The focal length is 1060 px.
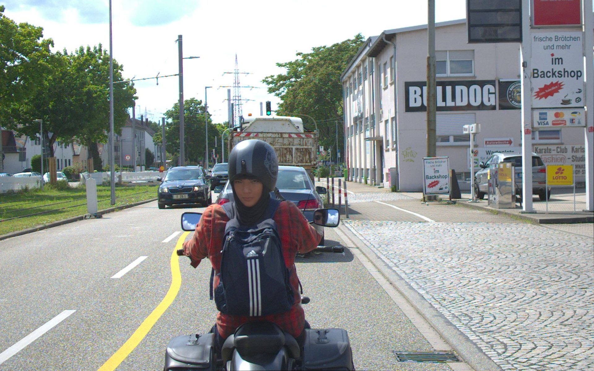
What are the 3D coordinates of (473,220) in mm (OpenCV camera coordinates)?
(4209, 909, 24950)

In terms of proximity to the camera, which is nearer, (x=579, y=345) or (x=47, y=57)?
(x=579, y=345)

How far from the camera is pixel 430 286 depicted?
42.6 ft

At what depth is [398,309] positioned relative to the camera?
11.3 metres

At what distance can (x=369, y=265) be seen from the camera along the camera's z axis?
15986mm

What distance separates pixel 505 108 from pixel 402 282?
37.3 metres

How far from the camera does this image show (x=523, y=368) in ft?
25.8

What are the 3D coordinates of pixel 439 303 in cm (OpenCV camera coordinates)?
(156, 131, 1144)

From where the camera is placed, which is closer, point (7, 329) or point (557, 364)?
point (557, 364)

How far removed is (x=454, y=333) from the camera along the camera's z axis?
9.50m

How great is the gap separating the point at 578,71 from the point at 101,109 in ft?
176

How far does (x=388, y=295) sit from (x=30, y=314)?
4.11 m

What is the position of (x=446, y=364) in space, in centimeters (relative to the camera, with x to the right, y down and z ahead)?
(119, 142, 831)

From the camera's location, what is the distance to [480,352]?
8579 mm

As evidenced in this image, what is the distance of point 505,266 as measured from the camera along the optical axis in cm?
1476

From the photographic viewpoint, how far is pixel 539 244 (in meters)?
17.9

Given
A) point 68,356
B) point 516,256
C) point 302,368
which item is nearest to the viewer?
point 302,368

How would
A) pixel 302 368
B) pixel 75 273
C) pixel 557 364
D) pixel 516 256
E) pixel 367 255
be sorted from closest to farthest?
pixel 302 368
pixel 557 364
pixel 75 273
pixel 516 256
pixel 367 255

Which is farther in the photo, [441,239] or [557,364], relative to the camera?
[441,239]

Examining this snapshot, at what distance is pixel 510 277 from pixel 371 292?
6.41 feet

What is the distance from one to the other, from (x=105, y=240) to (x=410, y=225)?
719 cm

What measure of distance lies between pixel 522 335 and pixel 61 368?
158 inches

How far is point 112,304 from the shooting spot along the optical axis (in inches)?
454
